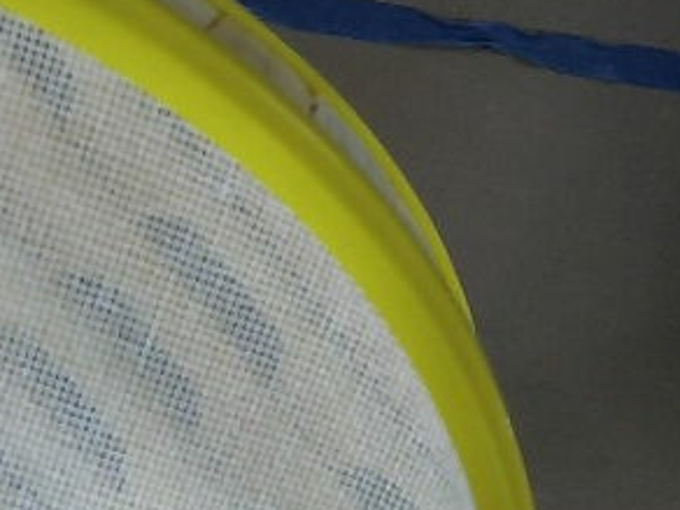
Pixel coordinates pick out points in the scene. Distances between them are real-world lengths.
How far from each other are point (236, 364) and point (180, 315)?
0.42 inches

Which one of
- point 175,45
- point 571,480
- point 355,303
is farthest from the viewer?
point 571,480

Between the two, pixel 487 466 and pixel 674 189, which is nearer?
pixel 487 466

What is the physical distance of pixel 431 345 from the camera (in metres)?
0.13

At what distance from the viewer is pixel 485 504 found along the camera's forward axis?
138mm

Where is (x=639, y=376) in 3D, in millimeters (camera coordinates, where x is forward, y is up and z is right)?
(290, -33, 81)

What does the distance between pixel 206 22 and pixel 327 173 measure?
25 mm

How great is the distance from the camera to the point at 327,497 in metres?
0.17

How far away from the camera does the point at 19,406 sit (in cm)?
16.2

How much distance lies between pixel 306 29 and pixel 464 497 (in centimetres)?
14.7

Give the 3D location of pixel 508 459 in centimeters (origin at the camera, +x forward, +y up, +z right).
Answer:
(13.8, -2.6, 2.2)

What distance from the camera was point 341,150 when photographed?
0.427 ft

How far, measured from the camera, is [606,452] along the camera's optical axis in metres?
0.30

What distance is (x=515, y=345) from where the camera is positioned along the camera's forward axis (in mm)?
288

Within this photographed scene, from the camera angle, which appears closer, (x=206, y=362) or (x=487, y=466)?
(x=487, y=466)

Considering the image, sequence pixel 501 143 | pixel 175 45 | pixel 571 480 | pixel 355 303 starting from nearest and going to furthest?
pixel 175 45 < pixel 355 303 < pixel 501 143 < pixel 571 480

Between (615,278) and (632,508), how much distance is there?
70mm

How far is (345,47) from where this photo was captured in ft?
0.88

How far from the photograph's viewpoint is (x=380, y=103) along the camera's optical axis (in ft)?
0.89

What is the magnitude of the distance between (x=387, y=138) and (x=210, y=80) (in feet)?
0.51

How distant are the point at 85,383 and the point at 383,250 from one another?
0.06m

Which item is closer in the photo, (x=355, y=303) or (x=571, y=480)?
(x=355, y=303)

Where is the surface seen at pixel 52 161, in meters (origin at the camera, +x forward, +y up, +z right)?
(0.148, 0.012, -0.038)
